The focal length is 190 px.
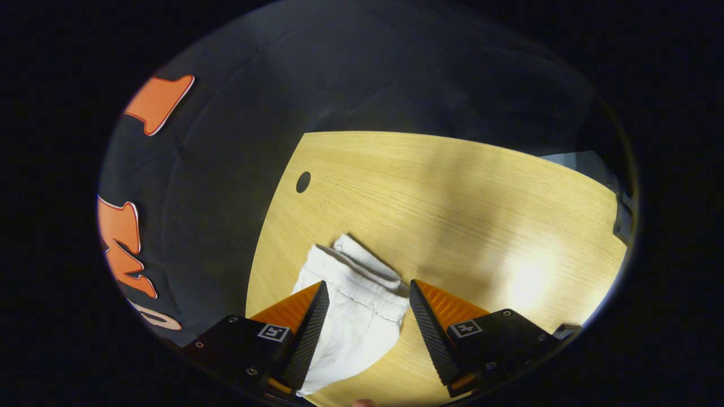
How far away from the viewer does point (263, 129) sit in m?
0.348

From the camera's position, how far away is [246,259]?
443 mm

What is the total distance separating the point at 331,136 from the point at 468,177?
308mm

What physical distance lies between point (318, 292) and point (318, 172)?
0.290 metres

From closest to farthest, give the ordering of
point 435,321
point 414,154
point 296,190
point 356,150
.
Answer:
1. point 435,321
2. point 414,154
3. point 356,150
4. point 296,190

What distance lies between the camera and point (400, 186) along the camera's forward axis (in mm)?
235

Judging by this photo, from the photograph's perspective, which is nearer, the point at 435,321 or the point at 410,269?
the point at 435,321

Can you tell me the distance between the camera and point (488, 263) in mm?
144

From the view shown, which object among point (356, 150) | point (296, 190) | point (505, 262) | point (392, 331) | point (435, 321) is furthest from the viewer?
point (296, 190)

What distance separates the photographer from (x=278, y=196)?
0.441 m

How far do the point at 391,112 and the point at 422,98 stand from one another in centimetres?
12.1

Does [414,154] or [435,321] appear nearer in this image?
[435,321]

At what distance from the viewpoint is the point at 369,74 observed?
0.362 meters

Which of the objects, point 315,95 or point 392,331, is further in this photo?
point 315,95

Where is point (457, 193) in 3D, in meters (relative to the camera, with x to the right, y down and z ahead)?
(0.108, -0.019, 0.186)

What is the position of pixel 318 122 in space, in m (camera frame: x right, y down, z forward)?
(-0.126, -0.271, 0.445)

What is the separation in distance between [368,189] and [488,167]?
171mm

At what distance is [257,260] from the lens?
0.443m

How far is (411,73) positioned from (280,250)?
0.646 m

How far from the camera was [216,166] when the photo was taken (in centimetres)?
29.4

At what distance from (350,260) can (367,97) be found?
477mm

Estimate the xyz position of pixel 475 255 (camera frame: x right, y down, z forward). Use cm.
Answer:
(11.7, 5.6, 15.6)

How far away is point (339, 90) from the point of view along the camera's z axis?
1.251 ft
